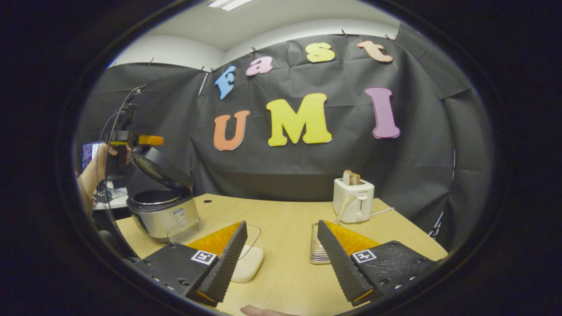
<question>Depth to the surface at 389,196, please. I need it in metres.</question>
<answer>0.573 metres</answer>
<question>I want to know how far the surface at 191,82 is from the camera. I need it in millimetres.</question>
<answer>928 millimetres</answer>
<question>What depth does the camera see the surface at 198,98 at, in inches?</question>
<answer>40.3 inches</answer>
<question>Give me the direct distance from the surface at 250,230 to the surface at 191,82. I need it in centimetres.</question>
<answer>146.3 centimetres</answer>
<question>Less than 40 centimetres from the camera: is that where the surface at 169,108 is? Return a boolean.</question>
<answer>false</answer>
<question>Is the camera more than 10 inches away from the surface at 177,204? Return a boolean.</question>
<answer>true</answer>
